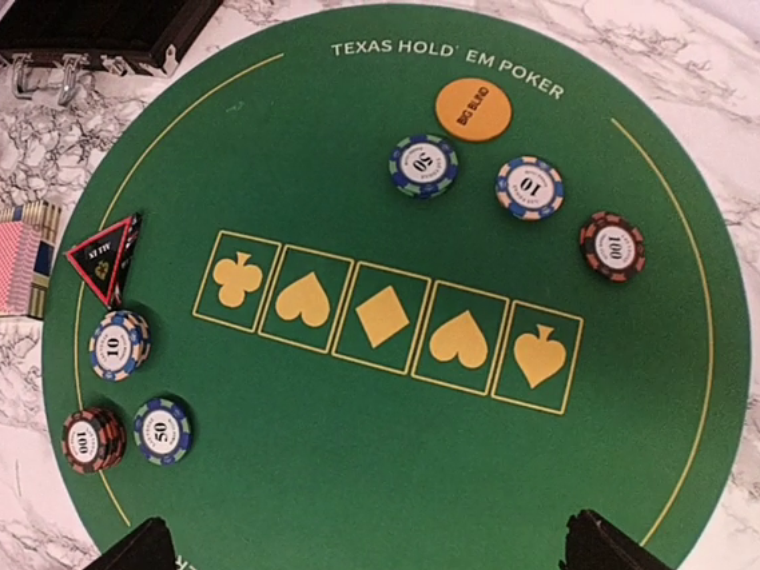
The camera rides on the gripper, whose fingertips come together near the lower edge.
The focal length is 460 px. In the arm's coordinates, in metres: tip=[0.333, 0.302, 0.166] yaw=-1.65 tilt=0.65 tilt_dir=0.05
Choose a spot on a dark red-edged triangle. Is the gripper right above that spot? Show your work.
Dark red-edged triangle: at (100, 259)
Going straight down, the gripper lands at: (396, 465)
Error right in the image ≈ -0.193 m
Error up in the image ≈ 0.124 m
Image right, in the arm's axes = (cos(yaw), sin(yaw)) = (cos(-1.65), sin(-1.65)) = (-0.079, -0.997)
Image up, in the arm's axes = (-sin(yaw), cos(yaw)) = (0.997, -0.079)
Move = error right * image right + error up * image up = -0.193 * (-0.079, -0.997) + 0.124 * (0.997, -0.079) = (0.139, 0.183) m
Goal = tip + move = (0.333, 0.302) + (0.139, 0.183) = (0.472, 0.485) m
Length of the move = sqrt(0.139^2 + 0.183^2) = 0.230 m
Lined up (within 0.02 m)? 0.230 >= 0.02, so no
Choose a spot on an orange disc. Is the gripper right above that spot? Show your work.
Orange disc: at (474, 110)
Going straight down, the gripper lands at: (396, 465)
Error right in the image ≈ 0.055 m
Error up in the image ≈ 0.213 m
Image right, in the arm's axes = (cos(yaw), sin(yaw)) = (cos(-1.65), sin(-1.65)) = (-0.079, -0.997)
Image up, in the arm's axes = (-sin(yaw), cos(yaw)) = (0.997, -0.079)
Move = error right * image right + error up * image up = 0.055 * (-0.079, -0.997) + 0.213 * (0.997, -0.079) = (0.208, -0.072) m
Goal = tip + move = (0.333, 0.302) + (0.208, -0.072) = (0.541, 0.230) m
Length of the move = sqrt(0.208^2 + (-0.072)^2) = 0.220 m
Lined up (within 0.02 m)? 0.220 >= 0.02, so no
